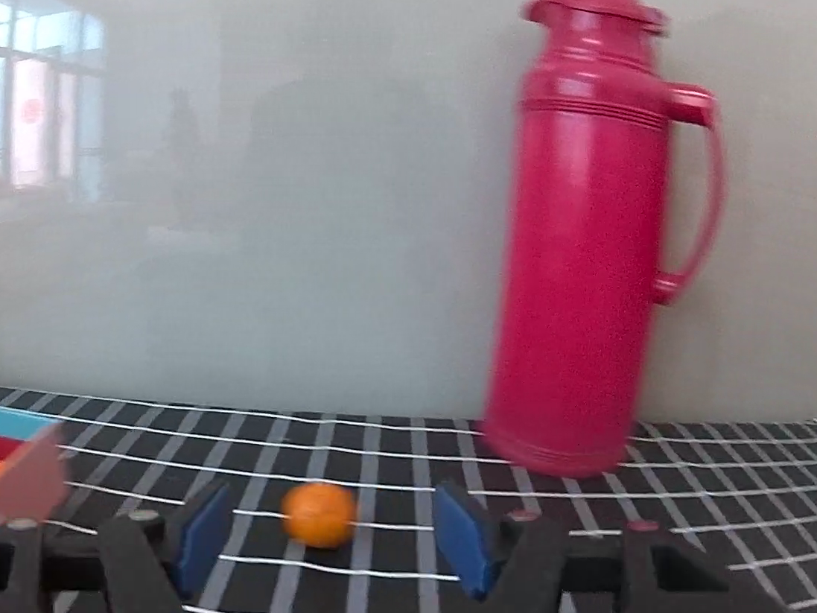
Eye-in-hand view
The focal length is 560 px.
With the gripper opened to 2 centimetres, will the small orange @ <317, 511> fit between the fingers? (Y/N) N.
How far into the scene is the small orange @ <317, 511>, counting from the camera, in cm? Its depth is about 30.3 centimetres.
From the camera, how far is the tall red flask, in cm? Its depth is about 36.1 centimetres.
